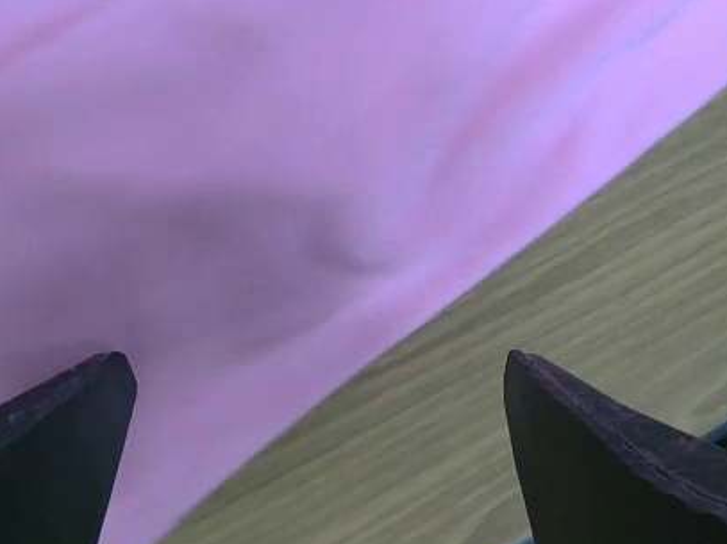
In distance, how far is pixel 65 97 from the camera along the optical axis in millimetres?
130

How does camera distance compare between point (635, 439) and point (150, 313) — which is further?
point (150, 313)

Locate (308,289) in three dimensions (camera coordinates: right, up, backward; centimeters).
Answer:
(-1.4, -0.4, -17.1)

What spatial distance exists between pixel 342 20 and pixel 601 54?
7.0 cm

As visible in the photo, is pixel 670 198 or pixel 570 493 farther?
pixel 670 198

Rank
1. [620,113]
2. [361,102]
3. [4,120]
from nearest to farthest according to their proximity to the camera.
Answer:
[4,120] → [361,102] → [620,113]

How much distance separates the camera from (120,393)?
0.143 metres

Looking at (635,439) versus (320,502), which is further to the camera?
(320,502)

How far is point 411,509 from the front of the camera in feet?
0.744

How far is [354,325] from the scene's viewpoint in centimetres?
18.2

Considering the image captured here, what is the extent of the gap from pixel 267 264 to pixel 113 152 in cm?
4.3

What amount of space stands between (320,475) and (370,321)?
5.2 cm

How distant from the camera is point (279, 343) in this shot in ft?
0.572

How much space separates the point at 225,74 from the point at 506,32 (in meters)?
0.066

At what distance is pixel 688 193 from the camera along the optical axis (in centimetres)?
21.3

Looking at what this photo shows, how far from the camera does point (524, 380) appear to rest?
0.137 m

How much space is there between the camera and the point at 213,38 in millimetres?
136

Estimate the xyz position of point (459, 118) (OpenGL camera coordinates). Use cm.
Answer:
(2.3, 3.6, -16.6)

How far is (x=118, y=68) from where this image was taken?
0.131 meters

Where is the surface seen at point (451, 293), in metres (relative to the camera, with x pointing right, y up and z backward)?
(0.024, -0.006, -0.191)

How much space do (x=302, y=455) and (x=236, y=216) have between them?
3.07 inches

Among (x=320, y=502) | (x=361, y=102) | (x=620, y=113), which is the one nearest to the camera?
(x=361, y=102)

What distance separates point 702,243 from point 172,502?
18.0cm
